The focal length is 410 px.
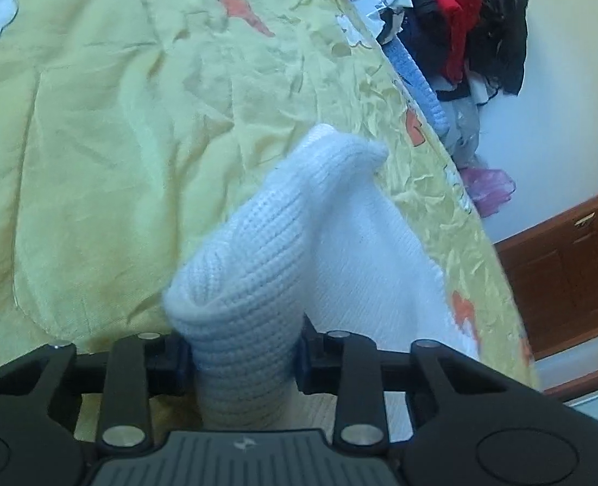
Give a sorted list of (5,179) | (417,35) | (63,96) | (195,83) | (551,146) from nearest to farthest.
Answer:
(5,179) < (63,96) < (195,83) < (417,35) < (551,146)

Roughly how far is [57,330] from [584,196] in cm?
261.5

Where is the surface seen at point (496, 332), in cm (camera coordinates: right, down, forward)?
(30.9, 13.9, 56.8)

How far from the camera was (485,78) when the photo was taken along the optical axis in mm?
1712

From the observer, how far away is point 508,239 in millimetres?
2268

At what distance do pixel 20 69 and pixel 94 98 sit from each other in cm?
3.6

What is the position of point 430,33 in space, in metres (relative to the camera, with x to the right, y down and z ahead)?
(0.561, -0.831, 1.435)

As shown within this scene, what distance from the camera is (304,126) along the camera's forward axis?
289 millimetres

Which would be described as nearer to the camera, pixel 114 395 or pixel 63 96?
pixel 114 395

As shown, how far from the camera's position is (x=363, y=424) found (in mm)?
67

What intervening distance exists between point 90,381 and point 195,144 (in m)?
0.133

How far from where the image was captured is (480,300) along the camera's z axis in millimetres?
539

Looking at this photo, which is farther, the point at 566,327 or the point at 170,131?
the point at 566,327

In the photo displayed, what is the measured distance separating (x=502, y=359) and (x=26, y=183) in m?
0.639

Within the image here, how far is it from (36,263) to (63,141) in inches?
2.00

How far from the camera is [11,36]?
123 millimetres

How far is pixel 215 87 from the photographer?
0.220 meters

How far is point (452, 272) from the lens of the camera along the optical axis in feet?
1.563

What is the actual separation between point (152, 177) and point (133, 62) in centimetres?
6.4

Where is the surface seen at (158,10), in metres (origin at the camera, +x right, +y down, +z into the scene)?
(-0.081, -0.140, 0.204)

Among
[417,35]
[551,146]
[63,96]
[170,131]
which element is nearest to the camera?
[63,96]

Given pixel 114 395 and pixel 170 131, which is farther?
pixel 170 131

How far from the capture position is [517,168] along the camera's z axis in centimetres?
211.9
